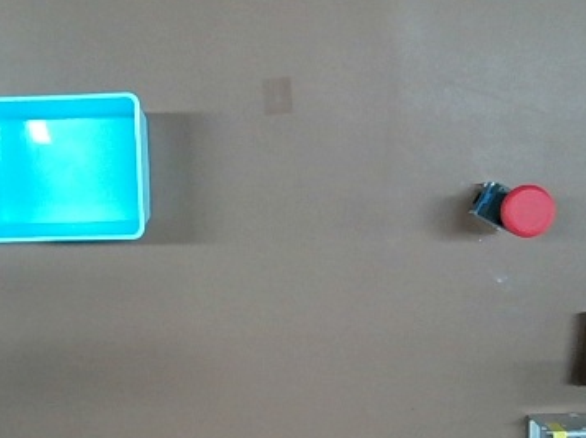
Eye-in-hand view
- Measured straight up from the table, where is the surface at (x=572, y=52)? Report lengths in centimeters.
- 0.0 cm.
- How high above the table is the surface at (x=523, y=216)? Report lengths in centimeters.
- 7.7 cm.
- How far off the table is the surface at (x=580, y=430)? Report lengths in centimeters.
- 3.2 cm.
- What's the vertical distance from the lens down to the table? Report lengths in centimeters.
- 54.3 cm.
